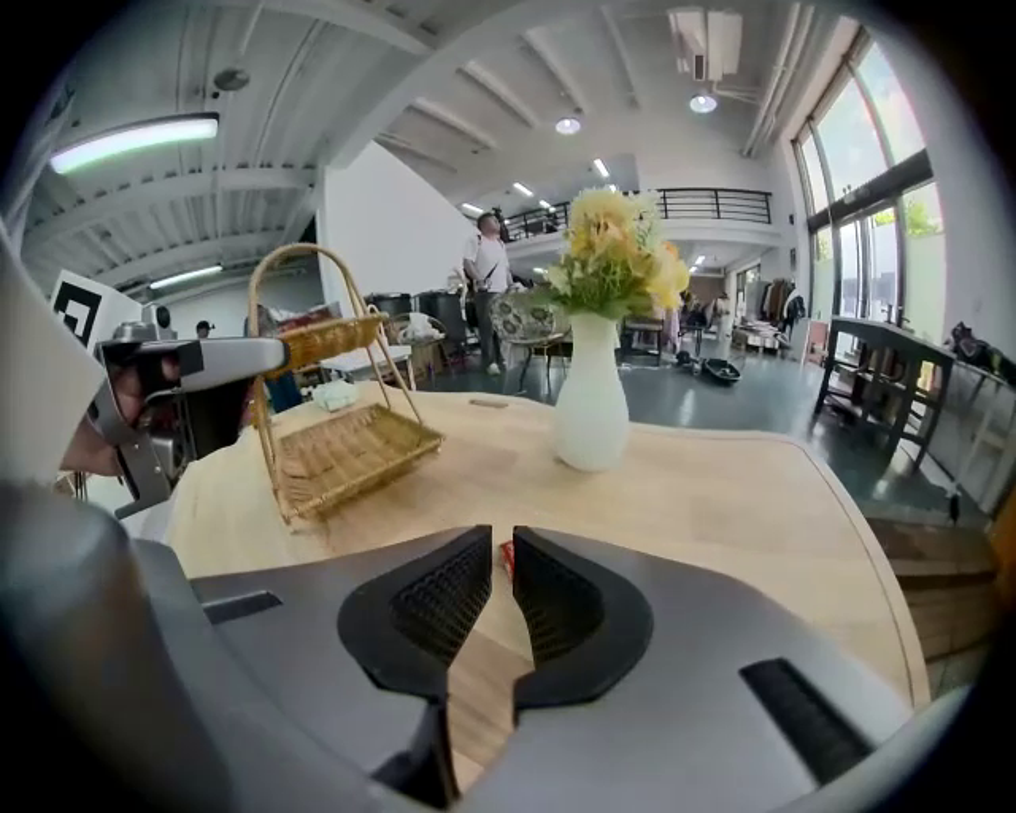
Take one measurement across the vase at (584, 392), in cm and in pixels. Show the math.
Physical size ~ 7.4 cm
Endpoints: (561, 392), (623, 392)
Size in the image = 623 - 561 = 62 px
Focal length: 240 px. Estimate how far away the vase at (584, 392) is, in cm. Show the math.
Depth = focal length * physical size / size in the image = 240 * 7.4 / 62 = 28.6 cm
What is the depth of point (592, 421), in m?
0.27
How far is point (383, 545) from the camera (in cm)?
21.6
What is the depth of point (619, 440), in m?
0.28
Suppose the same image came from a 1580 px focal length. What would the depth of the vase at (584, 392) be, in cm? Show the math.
Depth = focal length * physical size / size in the image = 1580 * 7.4 / 62 = 188.6 cm
